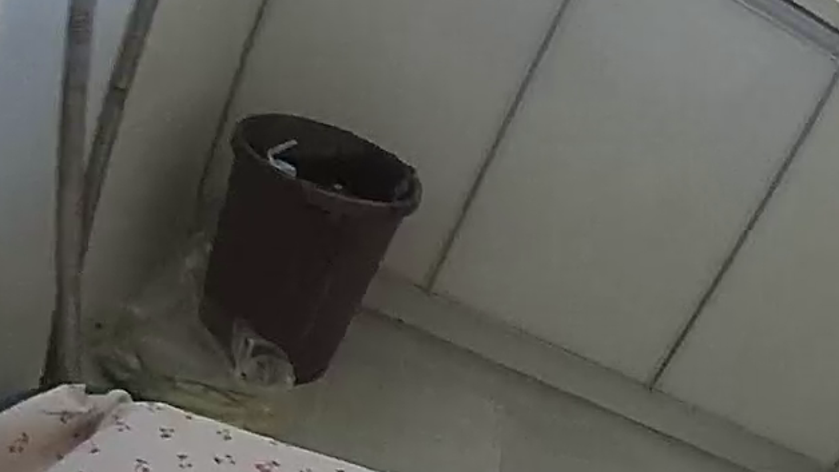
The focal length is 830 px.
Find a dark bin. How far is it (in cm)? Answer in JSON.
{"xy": [311, 214], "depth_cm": 93.8}
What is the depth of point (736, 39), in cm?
107.6
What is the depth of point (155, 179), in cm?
98.3
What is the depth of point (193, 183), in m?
1.139
